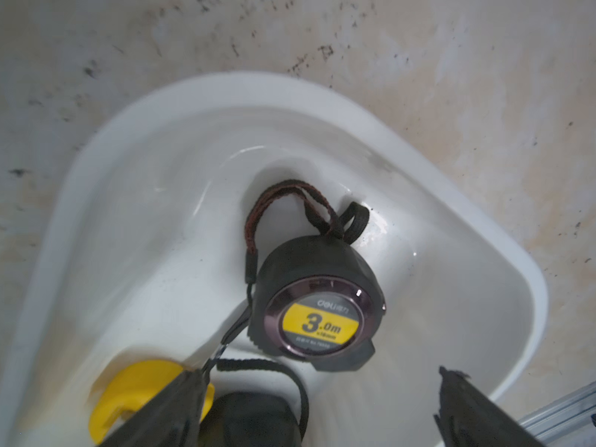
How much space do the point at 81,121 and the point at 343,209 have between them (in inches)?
4.43

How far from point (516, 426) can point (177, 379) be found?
4.02 inches

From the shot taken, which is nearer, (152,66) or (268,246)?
(152,66)

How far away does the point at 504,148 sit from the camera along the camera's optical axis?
0.126 meters

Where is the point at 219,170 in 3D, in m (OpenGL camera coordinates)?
(-0.034, 0.022, -0.114)

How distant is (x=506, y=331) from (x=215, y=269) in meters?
0.133

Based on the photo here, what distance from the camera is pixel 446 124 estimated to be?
11.8 centimetres

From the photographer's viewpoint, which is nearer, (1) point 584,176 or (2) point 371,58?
(2) point 371,58

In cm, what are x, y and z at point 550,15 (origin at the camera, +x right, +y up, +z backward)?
(10.9, 8.4, -10.7)

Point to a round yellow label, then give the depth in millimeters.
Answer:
[316,310], 101 millimeters

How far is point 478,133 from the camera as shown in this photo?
0.122 meters

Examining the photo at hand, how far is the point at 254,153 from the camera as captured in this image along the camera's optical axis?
4.43 inches

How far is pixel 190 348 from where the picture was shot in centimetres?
14.6

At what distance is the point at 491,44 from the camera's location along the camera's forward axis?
0.354 feet

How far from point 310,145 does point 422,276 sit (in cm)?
10.0

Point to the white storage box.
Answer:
[138, 186]

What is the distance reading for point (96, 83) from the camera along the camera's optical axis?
3.86 inches

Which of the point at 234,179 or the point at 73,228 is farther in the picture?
the point at 234,179

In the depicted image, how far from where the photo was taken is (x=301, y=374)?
6.56 inches
